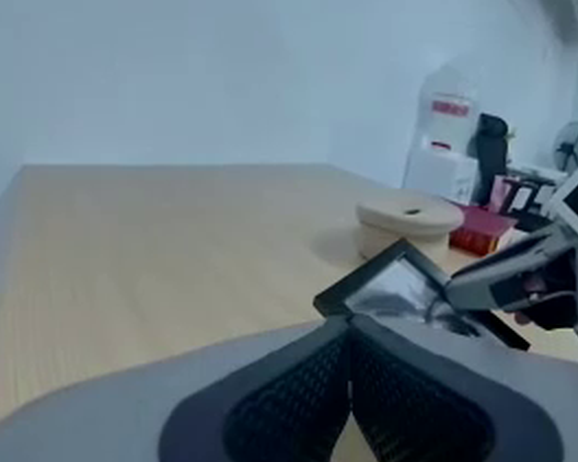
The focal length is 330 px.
pixel <487, 189> observed depth: 213 cm
pixel <314, 217> depth value: 69 cm
distance from pixel <174, 86> to pixel <77, 373>: 79 cm
farther from camera (pixel <38, 55> vs pixel <77, 373>): Pixel <38, 55>
pixel <552, 31> camera range: 278 cm
closer to viewer pixel <314, 171> vs pixel <174, 86>: Pixel <174, 86>
Distance (pixel <314, 171>, pixel <552, 31>): 416 cm
